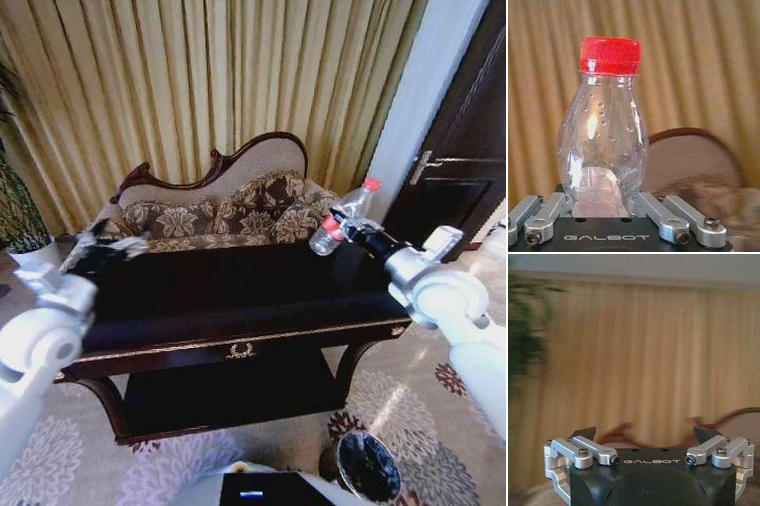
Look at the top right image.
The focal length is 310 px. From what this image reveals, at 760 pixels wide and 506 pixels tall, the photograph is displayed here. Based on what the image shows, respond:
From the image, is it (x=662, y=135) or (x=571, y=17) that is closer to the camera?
(x=662, y=135)

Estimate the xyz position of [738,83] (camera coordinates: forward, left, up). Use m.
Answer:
(2.318, -0.722, 0.303)

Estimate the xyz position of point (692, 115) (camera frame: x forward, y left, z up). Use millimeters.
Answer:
(2308, -407, 75)

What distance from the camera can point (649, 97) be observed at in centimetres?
231.8

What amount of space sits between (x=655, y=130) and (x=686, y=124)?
0.716 ft

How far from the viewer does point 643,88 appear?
2.308 m

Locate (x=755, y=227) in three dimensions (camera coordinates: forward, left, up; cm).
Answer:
(126.6, -45.0, -38.3)

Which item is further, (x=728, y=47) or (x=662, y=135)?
(x=728, y=47)

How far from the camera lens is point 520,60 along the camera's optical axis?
224.2cm

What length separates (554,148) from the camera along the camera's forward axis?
2.208 m

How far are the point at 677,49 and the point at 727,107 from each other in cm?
53.6

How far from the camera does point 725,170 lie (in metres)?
1.681

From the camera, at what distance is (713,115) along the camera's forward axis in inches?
90.99

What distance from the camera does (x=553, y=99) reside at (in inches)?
88.47

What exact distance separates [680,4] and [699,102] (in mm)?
727

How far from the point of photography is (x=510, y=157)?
223.1 cm

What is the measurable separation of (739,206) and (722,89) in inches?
42.10

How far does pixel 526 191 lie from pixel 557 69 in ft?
3.062

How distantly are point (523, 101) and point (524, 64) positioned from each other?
0.914 feet

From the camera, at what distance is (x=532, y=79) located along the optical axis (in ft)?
7.359
